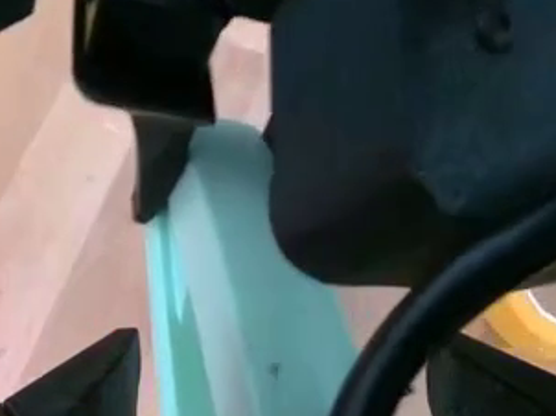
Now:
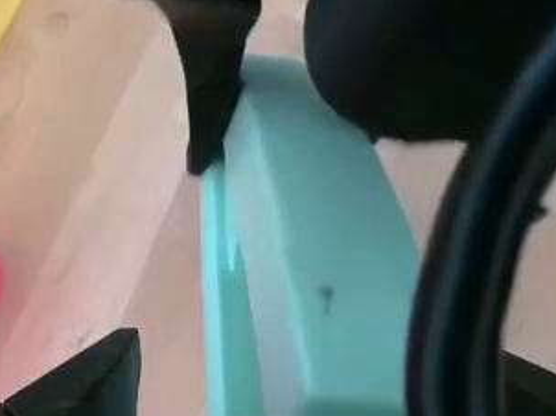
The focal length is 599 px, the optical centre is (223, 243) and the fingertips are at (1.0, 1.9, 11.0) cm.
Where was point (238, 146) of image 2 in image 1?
[183, 206]
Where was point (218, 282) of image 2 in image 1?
[168, 327]
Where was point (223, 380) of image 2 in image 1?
out of view
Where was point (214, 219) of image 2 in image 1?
[161, 266]
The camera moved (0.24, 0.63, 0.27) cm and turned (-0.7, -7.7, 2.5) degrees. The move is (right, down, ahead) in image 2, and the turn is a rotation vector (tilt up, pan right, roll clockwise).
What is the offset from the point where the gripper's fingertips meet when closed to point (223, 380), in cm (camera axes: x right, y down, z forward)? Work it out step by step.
Match in image 1: out of view, so can't triangulate
Depth by eye ≈ 12.8 cm
Right of the camera = (x - centre x) * depth / focal length = (223 - 223) * 12.8 / 599 = 0.0 cm
Down from the camera = (y - centre y) * depth / focal length = (380 - 243) * 12.8 / 599 = 2.9 cm
Offset = (right, down, depth) - fingertips = (0.0, 2.9, 12.8) - (1.0, 1.9, 11.0) = (-1.0, 1.0, 1.8) cm
Is that point where the fingertips would close? maybe
